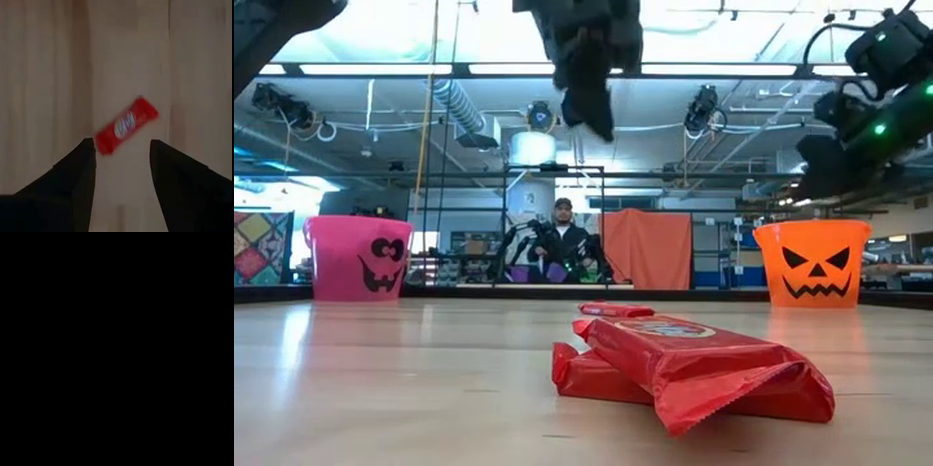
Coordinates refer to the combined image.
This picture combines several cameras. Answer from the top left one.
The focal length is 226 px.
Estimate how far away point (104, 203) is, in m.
0.30
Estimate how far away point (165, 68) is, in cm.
32.2
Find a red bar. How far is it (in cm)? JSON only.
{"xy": [126, 126], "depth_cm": 30.5}
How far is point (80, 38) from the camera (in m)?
0.31
